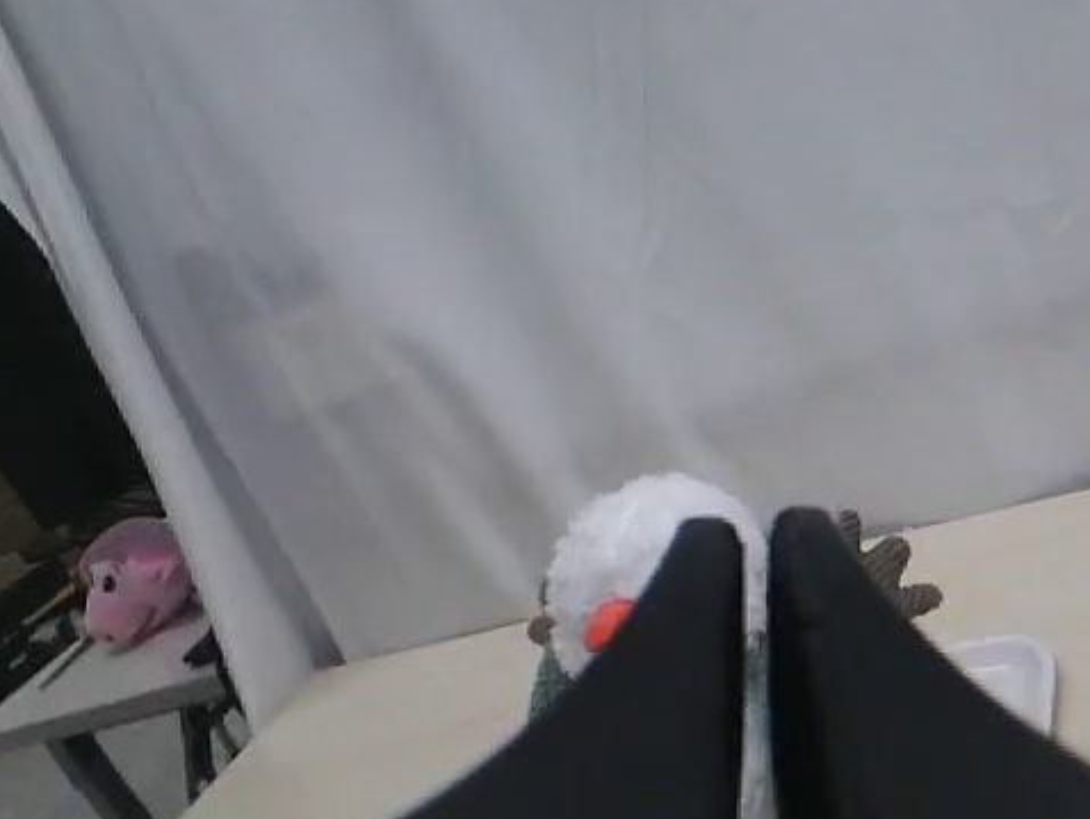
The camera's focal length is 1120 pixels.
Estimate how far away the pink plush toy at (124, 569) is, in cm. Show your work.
True span ≈ 13.2 cm
Edges: (106, 532), (155, 630)
Span in pixels = √((155 - 106)² + (630 - 532)²) = 110 px
Depth = focal length × true span / span in pixels = 1120 × 13.2 / 110 = 134.4 cm
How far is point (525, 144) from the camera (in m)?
0.73
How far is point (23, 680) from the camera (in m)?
1.46
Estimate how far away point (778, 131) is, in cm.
68.2
